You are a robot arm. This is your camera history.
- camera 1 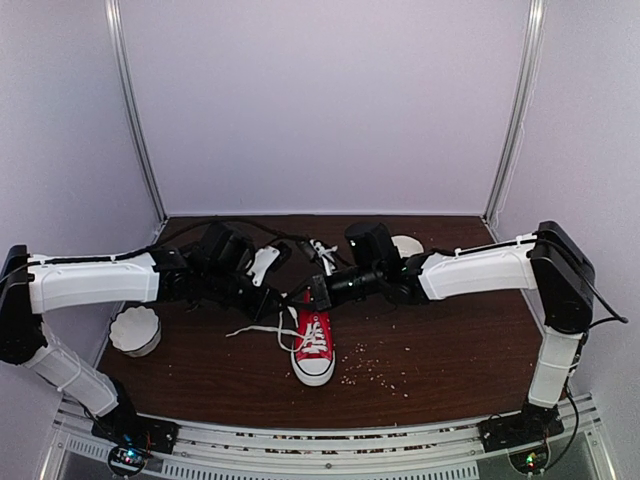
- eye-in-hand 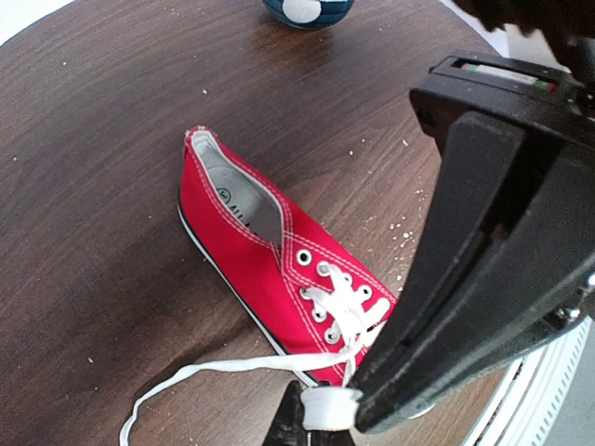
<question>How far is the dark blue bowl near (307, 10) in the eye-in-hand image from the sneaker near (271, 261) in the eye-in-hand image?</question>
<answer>26.7 centimetres</answer>
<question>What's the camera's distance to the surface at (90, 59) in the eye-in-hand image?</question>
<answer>24.8 centimetres</answer>
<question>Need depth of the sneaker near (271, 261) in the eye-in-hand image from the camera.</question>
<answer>18.5 centimetres</answer>
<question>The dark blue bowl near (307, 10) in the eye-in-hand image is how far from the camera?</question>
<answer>27.4 centimetres</answer>
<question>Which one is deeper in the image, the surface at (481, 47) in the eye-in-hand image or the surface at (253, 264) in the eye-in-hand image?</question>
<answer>the surface at (481, 47) in the eye-in-hand image</answer>
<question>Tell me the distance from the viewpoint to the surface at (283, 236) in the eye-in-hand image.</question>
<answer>18.6 centimetres</answer>
